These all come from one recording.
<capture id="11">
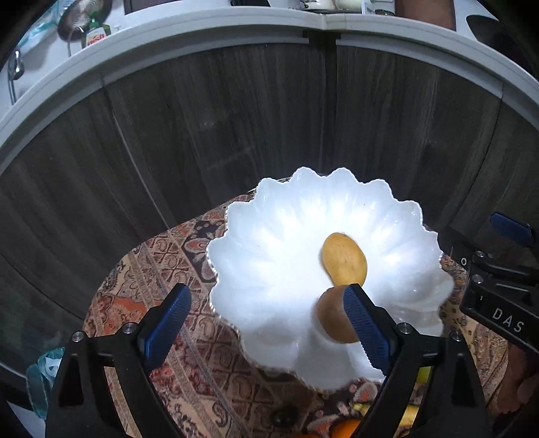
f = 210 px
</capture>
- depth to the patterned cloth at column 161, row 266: 11.1 inches
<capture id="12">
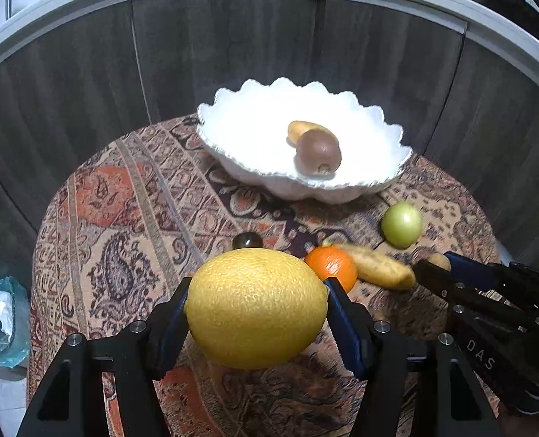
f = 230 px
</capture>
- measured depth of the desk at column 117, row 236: 8.5 inches
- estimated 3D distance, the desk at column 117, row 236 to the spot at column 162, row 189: 3.3 inches
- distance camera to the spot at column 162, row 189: 10.6 inches
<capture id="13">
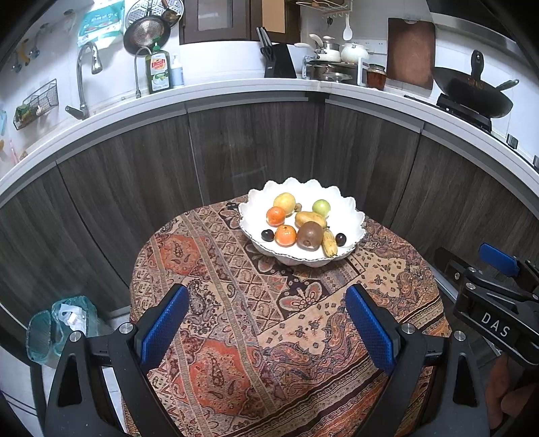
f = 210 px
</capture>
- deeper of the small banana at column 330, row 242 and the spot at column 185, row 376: the small banana at column 330, row 242
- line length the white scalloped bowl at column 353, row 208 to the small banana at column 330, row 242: 4.9 inches
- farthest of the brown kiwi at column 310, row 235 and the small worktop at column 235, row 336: the brown kiwi
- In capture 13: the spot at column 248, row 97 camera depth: 19.8 inches
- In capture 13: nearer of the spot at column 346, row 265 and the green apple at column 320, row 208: the spot at column 346, row 265
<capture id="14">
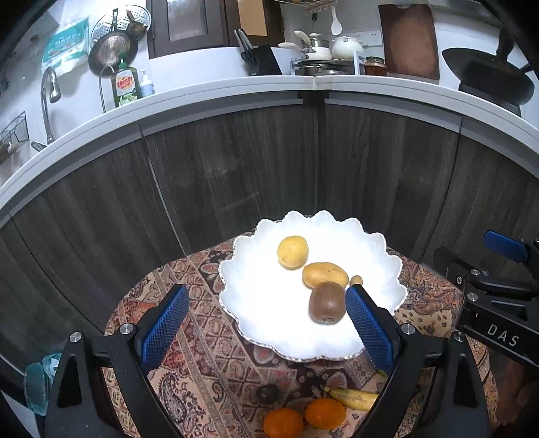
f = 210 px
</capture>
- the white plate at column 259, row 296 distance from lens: 12.7 inches
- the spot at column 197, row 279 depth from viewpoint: 14.8 inches
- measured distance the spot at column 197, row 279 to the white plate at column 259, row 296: 5.3 inches
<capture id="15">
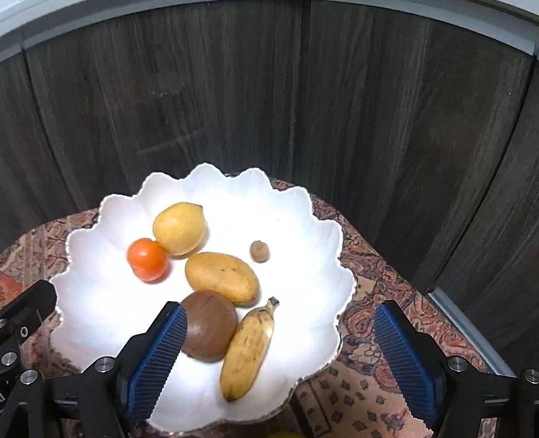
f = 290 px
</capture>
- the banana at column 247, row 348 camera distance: 8.5 inches
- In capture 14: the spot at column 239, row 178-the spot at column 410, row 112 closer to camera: the spot at column 410, row 112
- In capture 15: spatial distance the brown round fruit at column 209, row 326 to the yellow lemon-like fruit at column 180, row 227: 4.7 inches
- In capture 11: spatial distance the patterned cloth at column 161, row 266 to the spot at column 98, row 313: 5.5 inches
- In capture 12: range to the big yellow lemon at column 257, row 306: 2.9 inches
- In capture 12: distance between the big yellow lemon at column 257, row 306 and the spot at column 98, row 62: 18.9 inches
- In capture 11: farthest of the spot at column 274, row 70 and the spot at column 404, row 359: the spot at column 274, row 70
